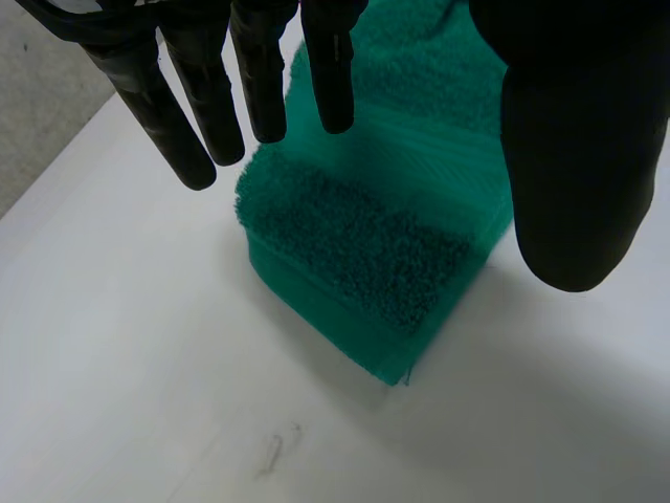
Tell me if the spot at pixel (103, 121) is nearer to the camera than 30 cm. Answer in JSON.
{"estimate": false}
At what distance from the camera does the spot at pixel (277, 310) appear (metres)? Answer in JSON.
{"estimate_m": 0.205}
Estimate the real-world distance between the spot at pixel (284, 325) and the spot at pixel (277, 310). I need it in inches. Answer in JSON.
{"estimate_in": 0.4}
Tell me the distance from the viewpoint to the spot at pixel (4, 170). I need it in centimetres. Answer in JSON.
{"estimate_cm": 52.6}
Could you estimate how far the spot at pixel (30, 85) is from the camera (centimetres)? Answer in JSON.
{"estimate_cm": 51.0}
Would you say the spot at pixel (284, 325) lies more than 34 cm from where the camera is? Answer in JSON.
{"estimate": false}
